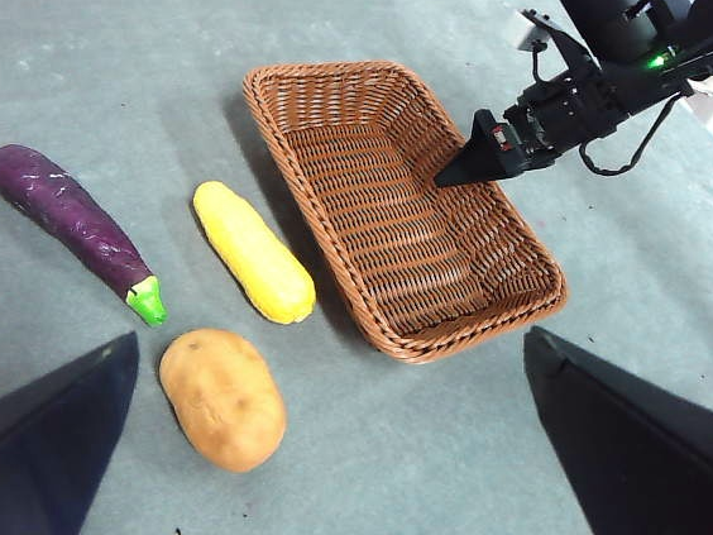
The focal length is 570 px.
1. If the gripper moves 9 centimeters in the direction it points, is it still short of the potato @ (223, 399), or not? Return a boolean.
True
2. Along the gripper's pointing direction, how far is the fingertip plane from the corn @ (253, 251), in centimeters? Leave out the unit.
27.5
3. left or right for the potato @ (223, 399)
left
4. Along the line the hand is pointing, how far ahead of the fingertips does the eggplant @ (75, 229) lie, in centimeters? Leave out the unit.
24.9
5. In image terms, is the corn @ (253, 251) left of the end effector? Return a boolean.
True
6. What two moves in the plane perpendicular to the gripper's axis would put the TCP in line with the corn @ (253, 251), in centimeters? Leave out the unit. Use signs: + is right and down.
[-5.9, 8.9]
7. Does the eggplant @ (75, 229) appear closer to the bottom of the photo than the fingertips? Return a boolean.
False
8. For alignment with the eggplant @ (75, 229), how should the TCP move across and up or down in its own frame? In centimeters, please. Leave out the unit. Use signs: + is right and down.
[-17.4, 6.2]
